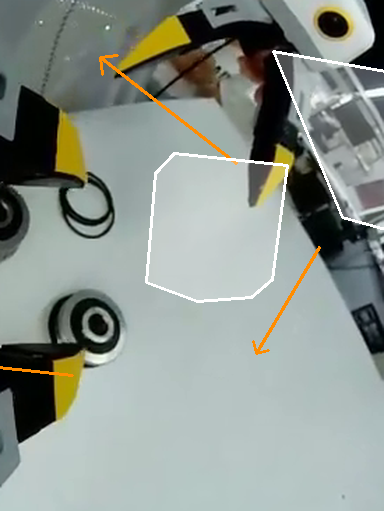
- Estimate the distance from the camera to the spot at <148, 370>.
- Around 18.5 cm.
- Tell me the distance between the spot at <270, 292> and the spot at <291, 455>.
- Around 20.3 cm.
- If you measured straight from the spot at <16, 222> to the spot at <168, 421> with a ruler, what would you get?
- Around 15.4 cm.
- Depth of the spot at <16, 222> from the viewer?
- Around 13.5 cm.
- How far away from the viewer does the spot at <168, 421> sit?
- Around 17.7 cm.
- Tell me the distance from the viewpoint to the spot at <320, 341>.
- Around 43.7 cm.
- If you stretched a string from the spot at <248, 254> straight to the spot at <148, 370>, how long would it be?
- Around 21.3 cm.
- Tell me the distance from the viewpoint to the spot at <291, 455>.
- Around 25.5 cm.
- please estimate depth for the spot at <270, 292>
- Around 36.4 cm.
